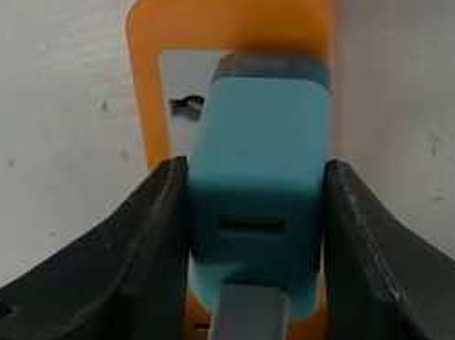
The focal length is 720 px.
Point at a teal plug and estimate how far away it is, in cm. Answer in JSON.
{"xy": [259, 157], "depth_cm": 13.7}
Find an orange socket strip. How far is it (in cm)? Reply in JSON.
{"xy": [272, 10], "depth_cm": 15.8}
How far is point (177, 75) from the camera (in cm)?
16.9
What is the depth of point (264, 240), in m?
0.14
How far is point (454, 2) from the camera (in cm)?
19.0
